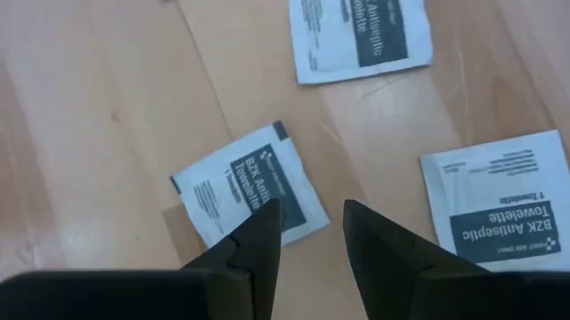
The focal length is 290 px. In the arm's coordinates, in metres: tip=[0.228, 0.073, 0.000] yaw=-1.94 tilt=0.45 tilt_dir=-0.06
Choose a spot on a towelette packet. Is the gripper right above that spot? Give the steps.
Towelette packet: pixel (252, 190)
Where the gripper would land: (316, 207)
Offset right in the picture ~ -0.027 m
Offset up in the picture ~ 0.007 m
Picture right, in the arm's axes = (cos(yaw), sin(yaw)) = (cos(-1.94), sin(-1.94)) = (-0.361, -0.933)
Picture up, in the arm's axes = (-sin(yaw), cos(yaw)) = (0.933, -0.361)
Move = offset right * picture right + offset up * picture up = -0.027 * (-0.361, -0.933) + 0.007 * (0.933, -0.361) = (0.016, 0.023) m
Goal = tip + move = (0.228, 0.073) + (0.016, 0.023) = (0.244, 0.096) m
Distance to move = sqrt(0.016**2 + 0.023**2) = 0.028 m
Lined up (within 0.02 m)? 0.028 >= 0.02, so no
